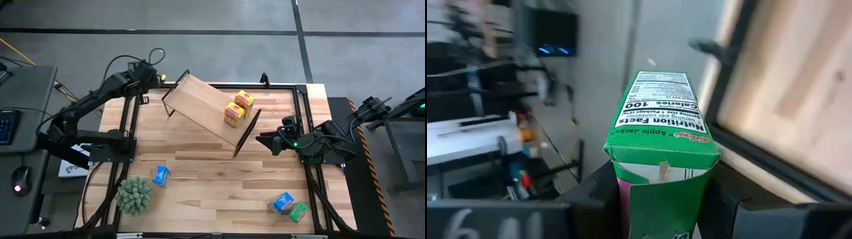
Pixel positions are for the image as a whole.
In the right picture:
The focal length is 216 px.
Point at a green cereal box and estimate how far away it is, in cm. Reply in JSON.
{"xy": [661, 149], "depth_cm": 6.4}
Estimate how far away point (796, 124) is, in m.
0.27
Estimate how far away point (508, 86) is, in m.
3.12
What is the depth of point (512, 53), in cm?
258.6
